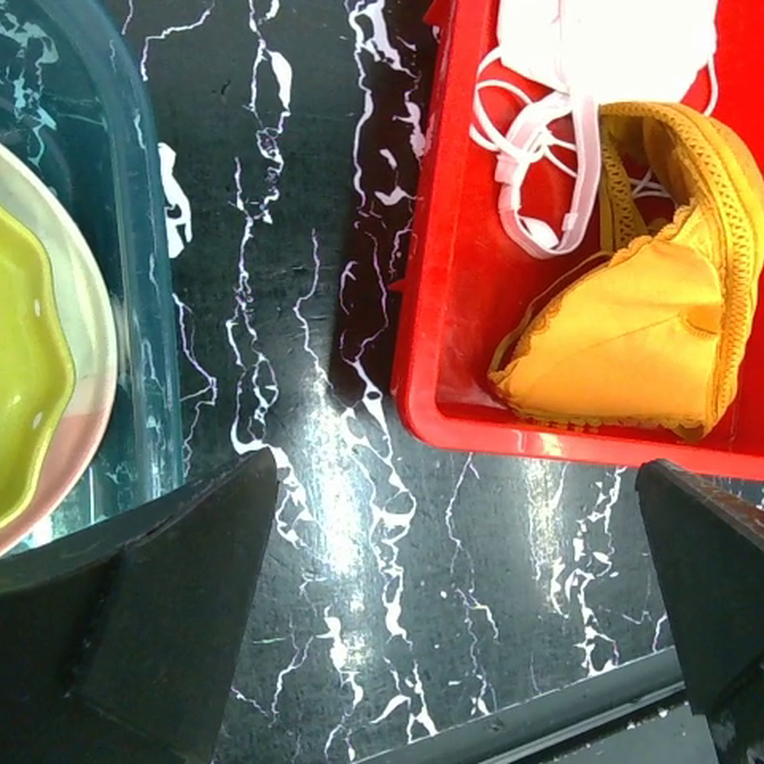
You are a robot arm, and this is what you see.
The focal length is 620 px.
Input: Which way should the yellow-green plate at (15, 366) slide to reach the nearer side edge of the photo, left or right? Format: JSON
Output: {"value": "left"}
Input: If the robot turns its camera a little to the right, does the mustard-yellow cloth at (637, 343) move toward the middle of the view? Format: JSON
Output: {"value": "yes"}
